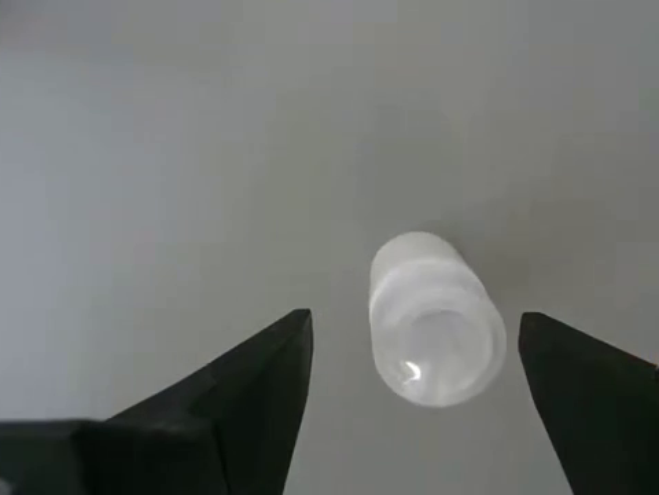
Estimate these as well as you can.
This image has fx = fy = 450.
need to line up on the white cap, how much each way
0.4 centimeters to the right and 0.2 centimeters up.
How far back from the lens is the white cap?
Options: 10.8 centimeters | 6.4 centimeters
10.8 centimeters
